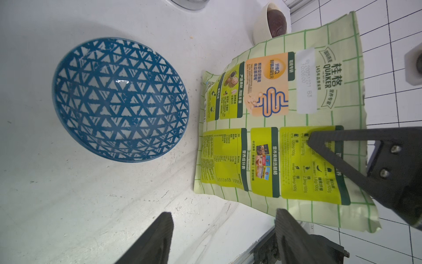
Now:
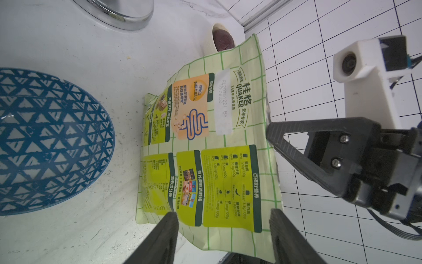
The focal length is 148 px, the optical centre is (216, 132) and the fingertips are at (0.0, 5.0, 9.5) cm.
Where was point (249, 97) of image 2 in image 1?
[340, 78]
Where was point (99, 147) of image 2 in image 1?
[173, 117]
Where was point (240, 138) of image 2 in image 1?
[326, 119]
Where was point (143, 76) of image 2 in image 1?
[202, 55]
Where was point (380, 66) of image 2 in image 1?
out of view
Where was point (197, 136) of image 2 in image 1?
[274, 114]
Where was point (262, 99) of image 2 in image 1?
[359, 81]
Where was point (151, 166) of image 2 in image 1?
[220, 140]
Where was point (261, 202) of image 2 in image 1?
[344, 179]
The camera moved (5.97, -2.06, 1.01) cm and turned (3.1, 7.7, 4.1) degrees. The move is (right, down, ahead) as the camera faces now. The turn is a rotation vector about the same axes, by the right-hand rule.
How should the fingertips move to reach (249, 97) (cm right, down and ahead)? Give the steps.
Match in image 1: (340, 78)
Lens distortion: small
Corrected for the turn = (340, 78) rotated by (-3.1, -7.7, -4.1) degrees = (304, 84)
Parallax in x = 304 - 249 = 55 px
Pixels from centre = 304 - 216 = 88 px
Depth = (focal length * move right - pixels from centre * move ahead) / parallax = (148 * 5.97 - 88 * 1.01) / 55 = (883.56 - 88.88) / 55 = 794.68 / 55 = 14.4 cm
Right of the camera ≈ 3.3 cm
Down from the camera ≈ -3.2 cm
Offset = (right, down, depth) - fingertips = (3.3, -3.2, 14.4) - (0.0, 5.0, 9.5) = (3.3, -8.2, 4.9) cm
Would closing now pinch that exact spot? no
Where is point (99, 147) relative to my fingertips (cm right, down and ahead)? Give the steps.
Match in image 1: (173, 117)
Lens distortion: small
Corrected for the turn = (173, 117) rotated by (-3.1, -7.7, -4.1) degrees = (150, 128)
Parallax in x = 150 - 99 = 51 px
Pixels from centre = 150 - 216 = -66 px
Depth = (focal length * move right - pixels from centre * move ahead) / parallax = (148 * 5.97 - (-66) * 1.01) / 51 = (883.56 - (-66.66)) / 51 = 950.22 / 51 = 18.6 cm
Right of the camera = (x - centre x) * depth / focal length = (99 - 216) * 18.6 / 148 = -14.7 cm
Down from the camera = (y - centre y) * depth / focal length = (147 - 132) * 18.6 / 148 = 1.9 cm
Offset = (right, down, depth) - fingertips = (-14.7, 1.9, 18.6) - (0.0, 5.0, 9.5) = (-14.7, -3.1, 9.1) cm
Would closing now pinch that exact spot? no
